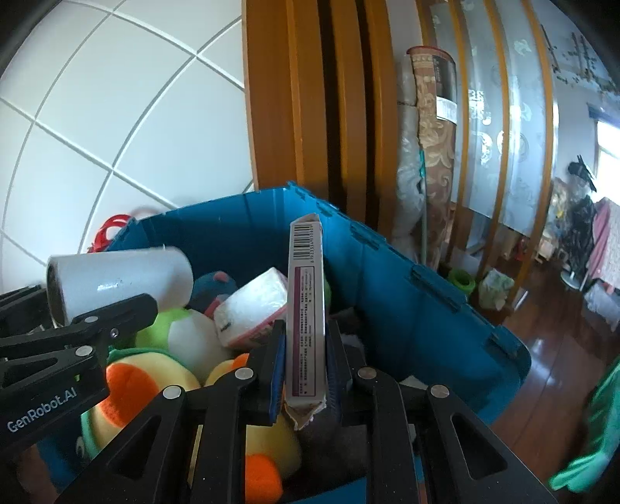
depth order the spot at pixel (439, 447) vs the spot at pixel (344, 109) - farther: the spot at pixel (344, 109)
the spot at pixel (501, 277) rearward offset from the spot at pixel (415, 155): 13 centimetres
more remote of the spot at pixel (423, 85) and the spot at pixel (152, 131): the spot at pixel (423, 85)
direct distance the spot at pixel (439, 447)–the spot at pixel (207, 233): 57 centimetres
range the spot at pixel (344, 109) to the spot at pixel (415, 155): 36 centimetres
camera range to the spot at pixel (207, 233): 53 centimetres
